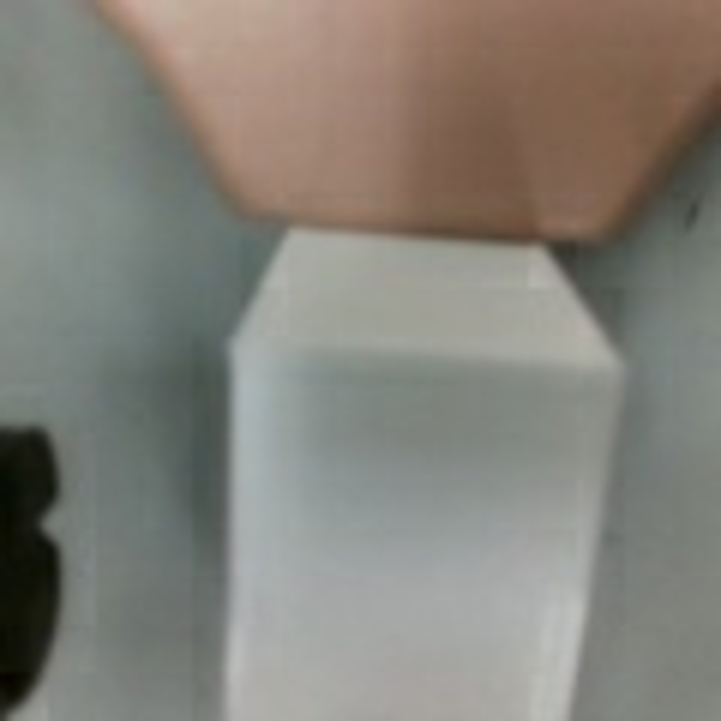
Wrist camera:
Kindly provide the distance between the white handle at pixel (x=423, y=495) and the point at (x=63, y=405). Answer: Roughly 2.2 inches in a straight line.
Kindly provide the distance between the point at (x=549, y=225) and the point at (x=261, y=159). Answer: Roughly 0.8 inches in a straight line.
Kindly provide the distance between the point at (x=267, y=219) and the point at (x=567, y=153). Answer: Roughly 0.9 inches in a straight line.
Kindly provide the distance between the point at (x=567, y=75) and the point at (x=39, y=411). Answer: Roughly 2.4 inches in a straight line.
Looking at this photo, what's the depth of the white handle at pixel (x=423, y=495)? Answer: It's 1.8 inches away.
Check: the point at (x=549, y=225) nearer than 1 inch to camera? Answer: No
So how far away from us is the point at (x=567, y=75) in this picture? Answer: Maybe 2.4 inches.
